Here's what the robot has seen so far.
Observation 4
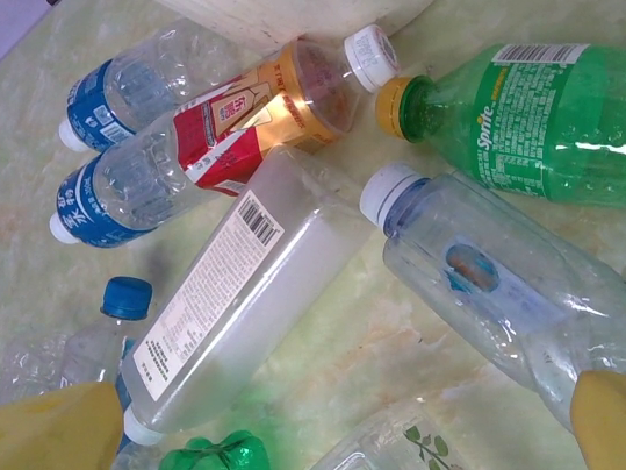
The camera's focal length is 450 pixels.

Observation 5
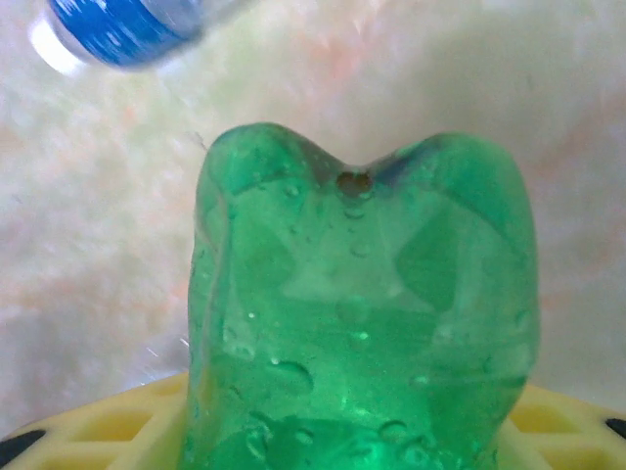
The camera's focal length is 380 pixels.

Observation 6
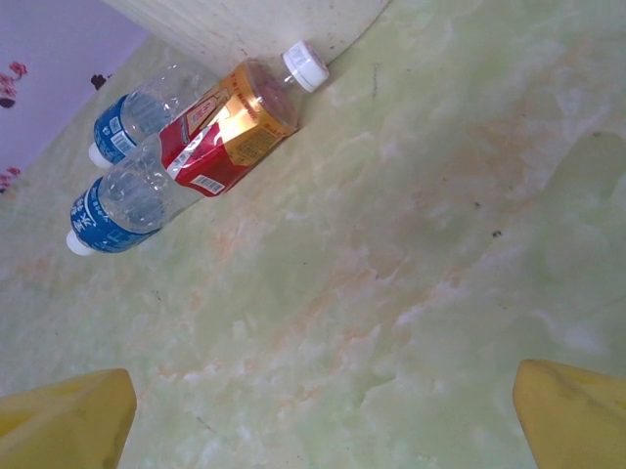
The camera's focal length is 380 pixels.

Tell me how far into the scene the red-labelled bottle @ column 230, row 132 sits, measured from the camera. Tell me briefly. Somewhere near 10.1 inches.
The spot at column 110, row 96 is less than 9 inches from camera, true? no
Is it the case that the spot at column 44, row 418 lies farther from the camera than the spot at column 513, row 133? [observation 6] no
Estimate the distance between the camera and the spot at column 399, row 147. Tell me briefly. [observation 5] Roughly 6.3 inches.
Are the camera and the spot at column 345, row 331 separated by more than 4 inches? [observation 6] yes
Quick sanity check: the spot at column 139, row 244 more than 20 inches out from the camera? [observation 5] no
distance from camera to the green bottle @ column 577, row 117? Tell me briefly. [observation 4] About 5.7 inches.
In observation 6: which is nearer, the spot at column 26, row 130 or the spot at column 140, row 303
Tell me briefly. The spot at column 140, row 303.
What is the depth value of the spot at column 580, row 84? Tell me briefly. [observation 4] Maybe 5.7 inches.
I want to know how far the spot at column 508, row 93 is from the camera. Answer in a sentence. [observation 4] It's roughly 6.3 inches from the lens.
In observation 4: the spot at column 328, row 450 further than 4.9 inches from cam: yes
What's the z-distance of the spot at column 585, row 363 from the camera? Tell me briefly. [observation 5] Maybe 4.8 inches.
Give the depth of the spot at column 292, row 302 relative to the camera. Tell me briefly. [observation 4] Depth: 9.6 inches.
